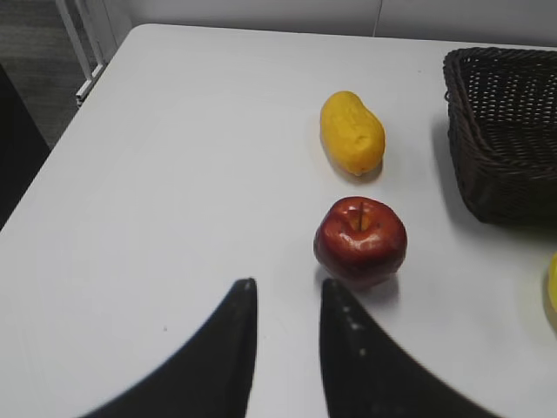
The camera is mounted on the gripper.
The red apple: how wide?
=> 2.6 inches.
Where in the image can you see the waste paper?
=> Can't see any waste paper.
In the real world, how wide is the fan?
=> Not in this picture.
